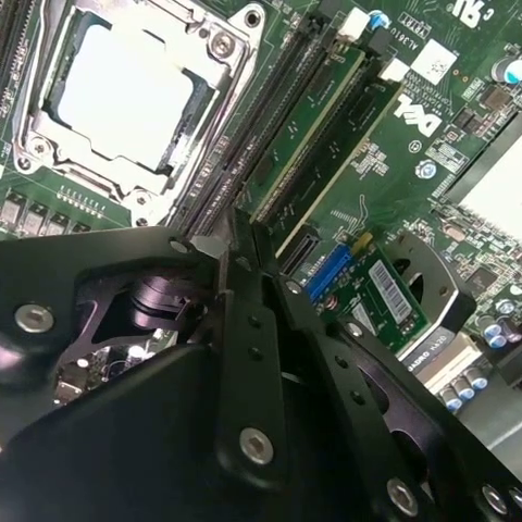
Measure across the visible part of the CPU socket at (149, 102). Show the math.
Physical size ≈ 7.8 cm
Edges: (27, 74), (225, 121)
Size in the image = sqrt((225 - 27)^2 + (121 - 74)^2) = 204 px
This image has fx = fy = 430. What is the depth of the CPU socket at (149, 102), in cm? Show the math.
Depth = focal length * physical size / size in the image = 430 * 7.8 / 204 = 16.4 cm
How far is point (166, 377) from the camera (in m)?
0.080
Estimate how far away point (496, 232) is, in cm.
19.3
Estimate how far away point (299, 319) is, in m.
0.117
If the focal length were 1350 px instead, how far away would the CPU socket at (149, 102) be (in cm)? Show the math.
Depth = focal length * physical size / size in the image = 1350 * 7.8 / 204 = 51.6 cm
